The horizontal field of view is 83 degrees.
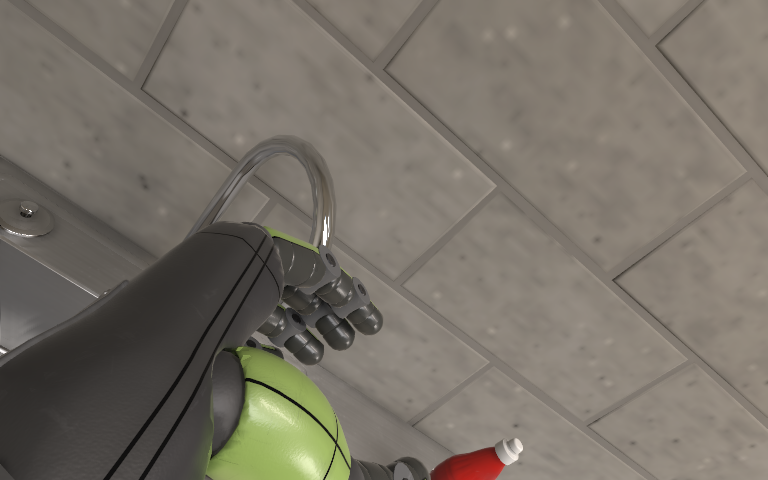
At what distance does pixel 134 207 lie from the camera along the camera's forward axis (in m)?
0.65

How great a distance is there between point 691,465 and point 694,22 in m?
0.78

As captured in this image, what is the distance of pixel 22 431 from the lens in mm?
61

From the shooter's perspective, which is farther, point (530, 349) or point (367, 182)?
point (530, 349)

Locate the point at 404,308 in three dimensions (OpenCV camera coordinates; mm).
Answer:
(33, 110, 702)

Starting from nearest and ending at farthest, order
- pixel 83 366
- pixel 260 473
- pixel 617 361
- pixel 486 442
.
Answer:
1. pixel 83 366
2. pixel 260 473
3. pixel 617 361
4. pixel 486 442

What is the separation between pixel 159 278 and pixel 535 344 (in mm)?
705

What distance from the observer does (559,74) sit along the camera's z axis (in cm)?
52.6

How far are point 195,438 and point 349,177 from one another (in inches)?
21.36

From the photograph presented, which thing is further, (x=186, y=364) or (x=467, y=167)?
(x=467, y=167)

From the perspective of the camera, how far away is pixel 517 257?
25.38 inches

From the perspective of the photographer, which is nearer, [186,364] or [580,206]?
[186,364]

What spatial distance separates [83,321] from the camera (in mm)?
83

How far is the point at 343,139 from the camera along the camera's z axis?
0.58 m

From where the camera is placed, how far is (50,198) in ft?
2.08

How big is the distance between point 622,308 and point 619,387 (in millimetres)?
168

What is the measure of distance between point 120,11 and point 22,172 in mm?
291

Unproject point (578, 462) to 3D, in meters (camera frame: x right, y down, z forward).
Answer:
(0.374, 0.428, 0.840)

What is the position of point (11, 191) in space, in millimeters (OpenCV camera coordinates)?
(-510, -66, 598)

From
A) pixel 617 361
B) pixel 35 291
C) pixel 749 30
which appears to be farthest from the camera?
pixel 617 361

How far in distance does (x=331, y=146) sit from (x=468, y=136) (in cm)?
18.2

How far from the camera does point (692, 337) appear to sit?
27.01 inches

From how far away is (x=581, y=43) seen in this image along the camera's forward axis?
50.9cm
